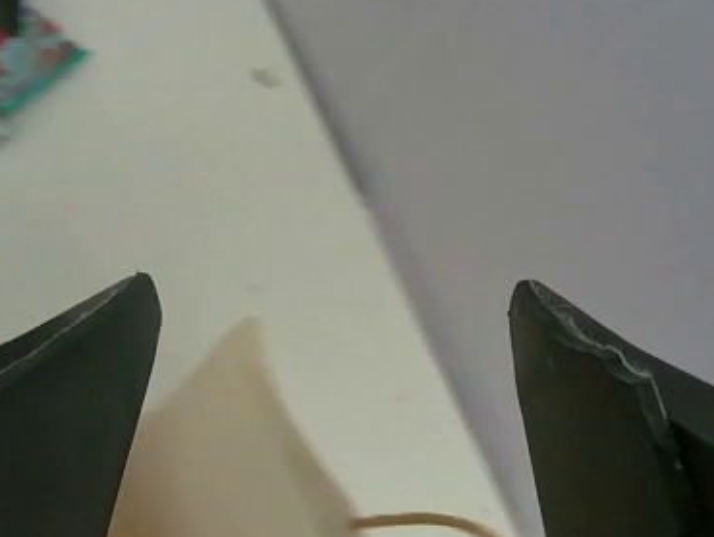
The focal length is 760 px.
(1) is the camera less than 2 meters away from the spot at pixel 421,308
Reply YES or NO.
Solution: YES
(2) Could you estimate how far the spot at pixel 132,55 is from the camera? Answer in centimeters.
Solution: approximately 75.4 centimeters
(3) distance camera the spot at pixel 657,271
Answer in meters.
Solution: approximately 0.603 meters
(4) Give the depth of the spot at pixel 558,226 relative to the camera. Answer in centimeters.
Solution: approximately 66.5 centimeters
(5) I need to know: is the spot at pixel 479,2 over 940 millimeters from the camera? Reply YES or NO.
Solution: NO
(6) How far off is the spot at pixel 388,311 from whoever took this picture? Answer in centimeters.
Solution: approximately 78.7 centimeters
